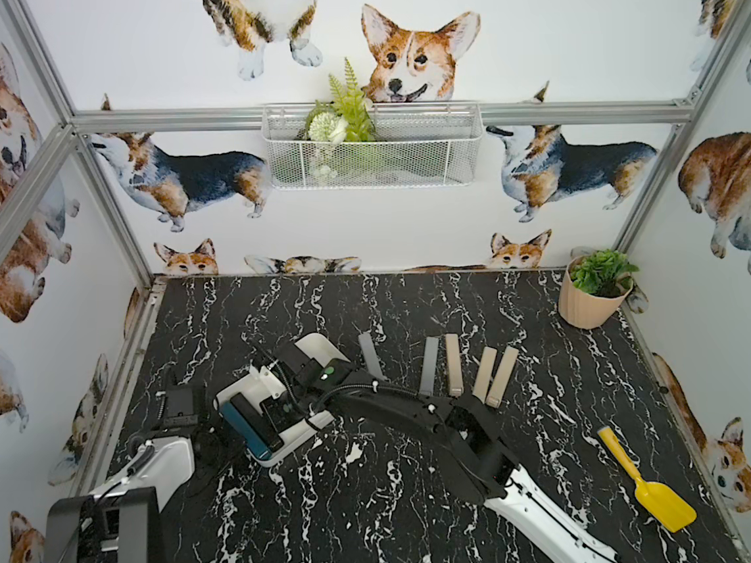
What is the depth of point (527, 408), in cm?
99.6
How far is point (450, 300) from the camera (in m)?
1.191
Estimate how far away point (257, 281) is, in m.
1.237
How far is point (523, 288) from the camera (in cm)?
121.8
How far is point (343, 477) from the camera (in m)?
0.907
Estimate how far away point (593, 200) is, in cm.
113.0
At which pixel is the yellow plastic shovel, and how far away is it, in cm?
(654, 495), 88.1 cm
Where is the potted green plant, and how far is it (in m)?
(596, 285), 1.032 m
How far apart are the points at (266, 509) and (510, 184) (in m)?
0.841
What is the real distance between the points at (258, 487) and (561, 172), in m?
0.913
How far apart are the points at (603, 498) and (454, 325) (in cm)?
45.6
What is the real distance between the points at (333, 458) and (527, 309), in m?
0.585
